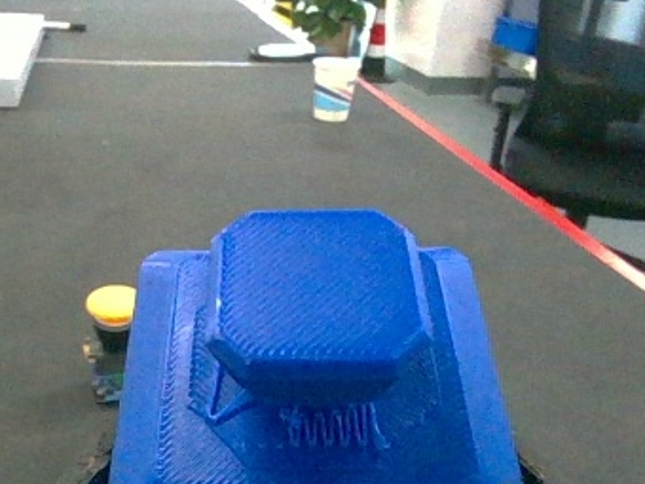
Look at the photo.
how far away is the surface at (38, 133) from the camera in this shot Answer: 1023 mm
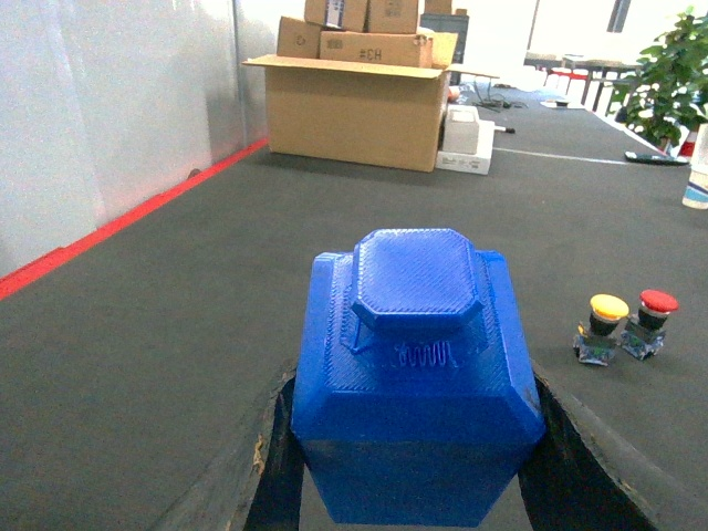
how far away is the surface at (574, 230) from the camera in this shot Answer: 888 mm
